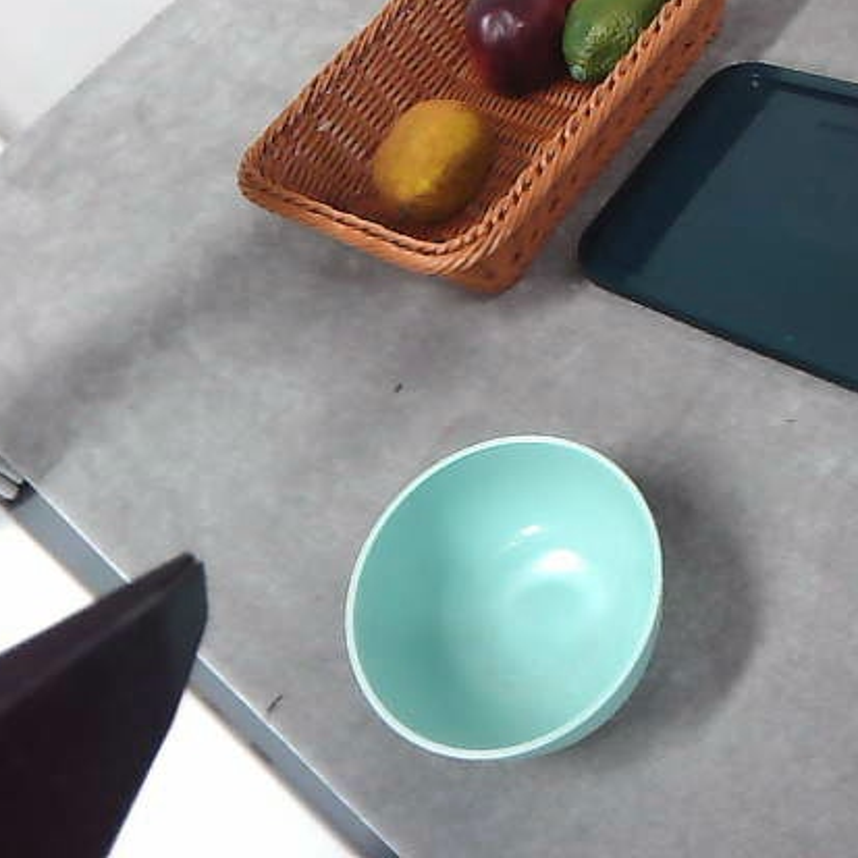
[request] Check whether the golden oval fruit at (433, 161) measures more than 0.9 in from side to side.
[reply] Yes.
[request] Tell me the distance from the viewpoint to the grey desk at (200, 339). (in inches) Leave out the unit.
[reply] 21.4
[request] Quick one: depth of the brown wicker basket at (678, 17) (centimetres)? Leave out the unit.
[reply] 47.6
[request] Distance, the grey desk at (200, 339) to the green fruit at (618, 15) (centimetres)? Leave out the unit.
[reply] 29.7
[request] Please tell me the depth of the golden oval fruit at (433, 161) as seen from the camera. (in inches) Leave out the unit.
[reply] 19.3
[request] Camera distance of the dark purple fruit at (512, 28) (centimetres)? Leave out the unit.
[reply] 51.6
